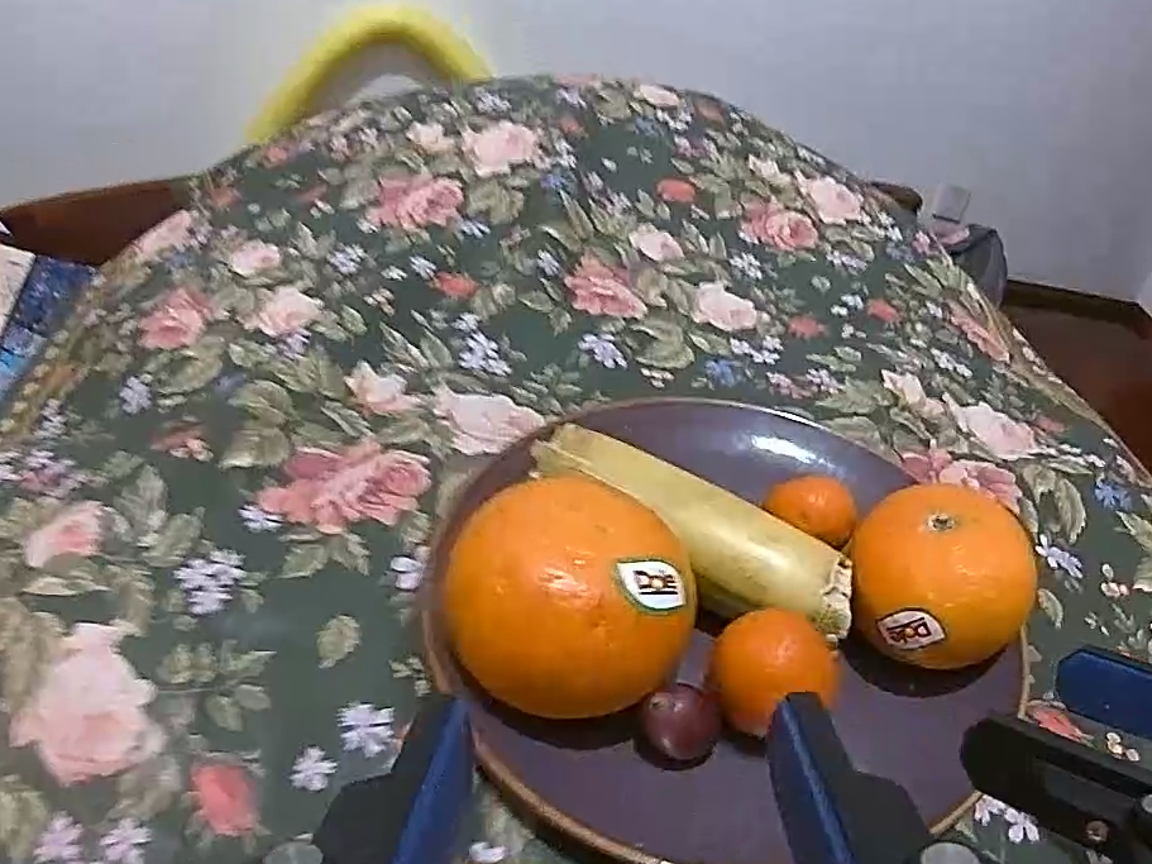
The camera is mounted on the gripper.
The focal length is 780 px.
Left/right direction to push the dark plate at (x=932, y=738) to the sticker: left.
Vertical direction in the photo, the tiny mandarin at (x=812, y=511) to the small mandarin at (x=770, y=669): down.
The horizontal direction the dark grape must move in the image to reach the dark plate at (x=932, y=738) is right.
